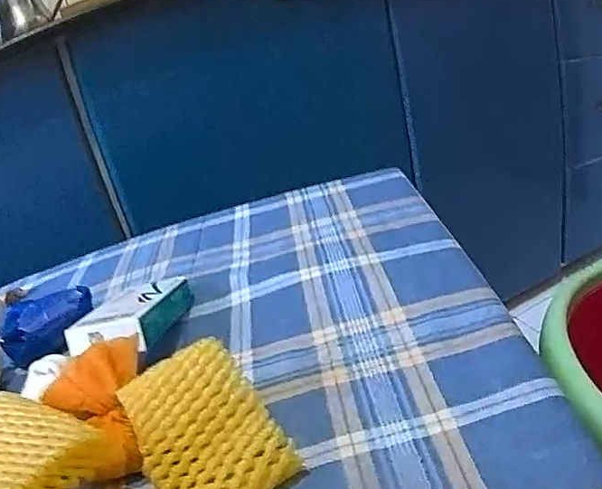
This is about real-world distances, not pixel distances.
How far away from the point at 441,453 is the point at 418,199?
26.6cm

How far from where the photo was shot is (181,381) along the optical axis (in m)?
0.237

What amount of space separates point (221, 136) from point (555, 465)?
0.659 m

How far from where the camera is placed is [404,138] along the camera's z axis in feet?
2.937

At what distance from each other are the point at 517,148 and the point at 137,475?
0.965m

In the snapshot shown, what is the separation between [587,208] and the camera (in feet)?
3.811

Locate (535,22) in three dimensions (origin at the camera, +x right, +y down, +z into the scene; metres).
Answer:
(0.424, -0.442, 0.931)

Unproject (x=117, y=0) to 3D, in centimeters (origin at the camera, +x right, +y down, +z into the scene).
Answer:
(-23.3, -32.0, 63.7)

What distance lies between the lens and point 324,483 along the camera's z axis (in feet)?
0.688

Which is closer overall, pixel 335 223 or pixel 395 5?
pixel 335 223

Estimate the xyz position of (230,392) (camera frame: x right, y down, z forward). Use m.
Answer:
(-0.031, 0.064, 0.235)

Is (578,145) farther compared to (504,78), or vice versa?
(578,145)

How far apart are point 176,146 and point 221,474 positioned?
59.9 centimetres

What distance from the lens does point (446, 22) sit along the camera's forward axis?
2.802 feet

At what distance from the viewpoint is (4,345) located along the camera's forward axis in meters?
0.361

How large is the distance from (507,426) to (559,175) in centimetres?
101.4

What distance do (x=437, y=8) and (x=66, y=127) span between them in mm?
592

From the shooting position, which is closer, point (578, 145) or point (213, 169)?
point (213, 169)

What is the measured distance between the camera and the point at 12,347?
36.2 centimetres

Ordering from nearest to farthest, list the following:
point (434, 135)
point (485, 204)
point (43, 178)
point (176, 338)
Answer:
point (176, 338) < point (43, 178) < point (434, 135) < point (485, 204)

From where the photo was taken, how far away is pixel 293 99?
793 mm

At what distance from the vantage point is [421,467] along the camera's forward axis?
0.204m

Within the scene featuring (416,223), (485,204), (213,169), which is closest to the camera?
(416,223)
